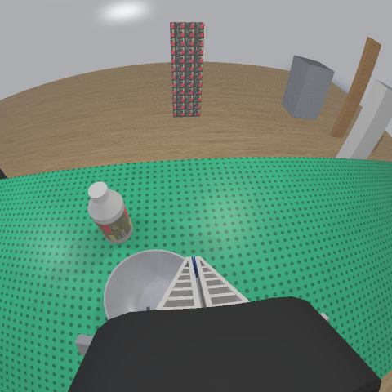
Prompt: For this image, determine the depth of the spot at <188, 186>. Roughly is fine. Tell me briefly.
Response: Around 17 inches.

Prompt: How much distance lies between the bowl near <141, 282> and the bottle near <109, 213>, point to point? Roughly is fine. Tell me briefly.
Response: My estimate is 5 inches.

Prompt: From this vantage point, how far off is the bowl near <141, 282>? Roughly is fine. Tell me briefly.
Response: Maybe 12 inches.

